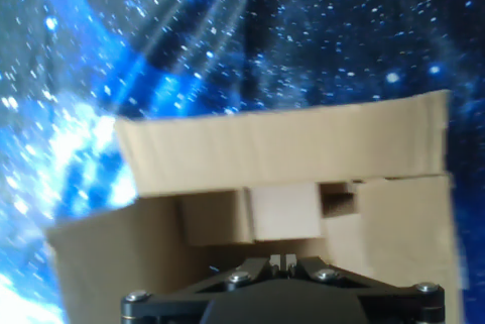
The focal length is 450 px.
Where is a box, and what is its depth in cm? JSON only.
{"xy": [242, 209], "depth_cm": 38.0}
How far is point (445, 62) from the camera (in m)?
0.41
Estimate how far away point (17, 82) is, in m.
0.46
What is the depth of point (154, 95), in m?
0.44
